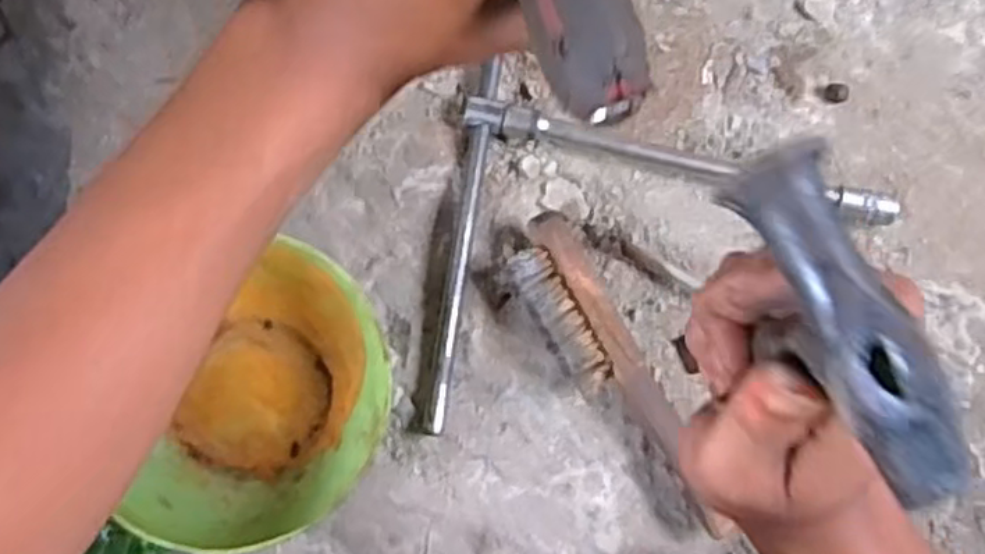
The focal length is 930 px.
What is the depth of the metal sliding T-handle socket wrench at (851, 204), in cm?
64.8
